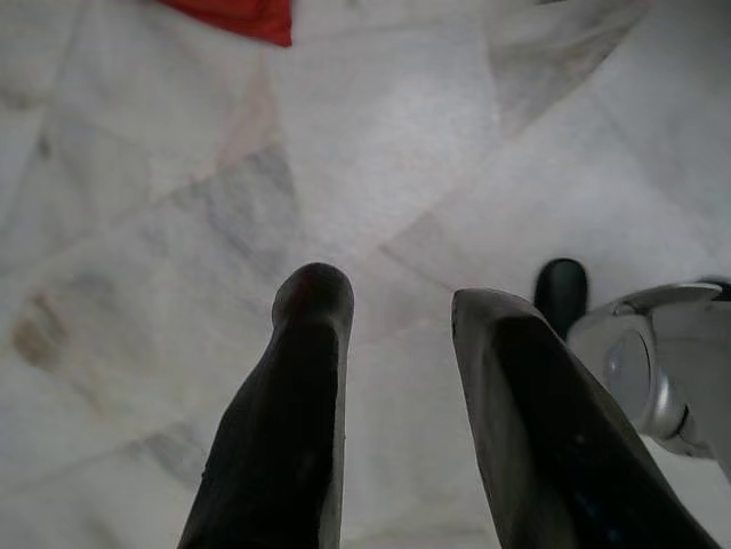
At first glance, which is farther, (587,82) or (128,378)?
(128,378)

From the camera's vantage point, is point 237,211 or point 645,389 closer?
point 645,389

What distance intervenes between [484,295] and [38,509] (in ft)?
3.42

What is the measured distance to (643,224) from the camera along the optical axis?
59.5cm

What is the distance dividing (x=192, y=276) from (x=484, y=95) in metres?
0.47

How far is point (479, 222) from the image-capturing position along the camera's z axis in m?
0.62

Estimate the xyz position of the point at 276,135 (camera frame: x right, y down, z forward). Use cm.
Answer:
(-12.4, -19.0, 64.0)

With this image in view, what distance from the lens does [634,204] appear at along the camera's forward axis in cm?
59.4

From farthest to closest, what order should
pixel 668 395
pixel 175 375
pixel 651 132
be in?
pixel 175 375, pixel 651 132, pixel 668 395

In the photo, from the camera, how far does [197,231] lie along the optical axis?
0.67 metres

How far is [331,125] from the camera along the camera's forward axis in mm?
629

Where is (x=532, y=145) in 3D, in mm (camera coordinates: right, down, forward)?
(214, -167, 602)

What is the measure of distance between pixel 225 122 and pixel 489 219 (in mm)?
384

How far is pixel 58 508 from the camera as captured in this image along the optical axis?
0.82m

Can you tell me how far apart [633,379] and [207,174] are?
577 mm

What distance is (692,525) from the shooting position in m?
0.05

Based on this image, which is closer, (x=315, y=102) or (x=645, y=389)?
(x=645, y=389)

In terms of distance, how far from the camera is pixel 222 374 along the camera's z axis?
68.9 cm

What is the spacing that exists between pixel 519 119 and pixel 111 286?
63.0cm

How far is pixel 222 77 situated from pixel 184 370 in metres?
0.42

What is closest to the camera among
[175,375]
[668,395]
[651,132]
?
[668,395]

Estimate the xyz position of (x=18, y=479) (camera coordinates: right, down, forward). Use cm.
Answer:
(-61.6, 36.2, 82.6)

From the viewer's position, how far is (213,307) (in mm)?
677
